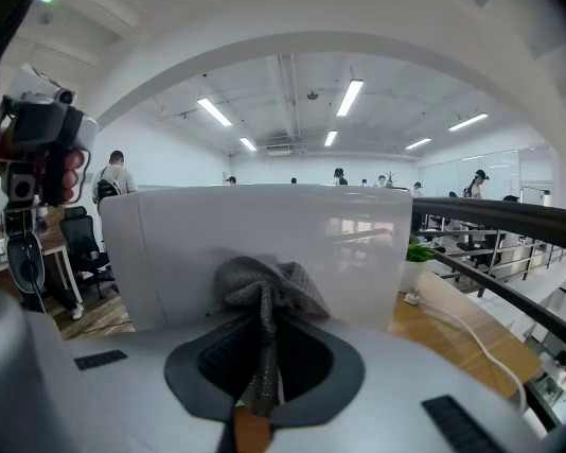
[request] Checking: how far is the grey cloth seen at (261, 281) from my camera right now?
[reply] 10.0 centimeters
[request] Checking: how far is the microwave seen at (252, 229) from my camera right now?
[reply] 10.0 centimeters
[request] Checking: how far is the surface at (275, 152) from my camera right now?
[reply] 555.8 centimeters
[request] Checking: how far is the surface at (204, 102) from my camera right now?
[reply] 231.3 centimeters
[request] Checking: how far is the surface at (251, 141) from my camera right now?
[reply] 524.6 centimeters
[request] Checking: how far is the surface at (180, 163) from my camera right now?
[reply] 364.8 centimeters
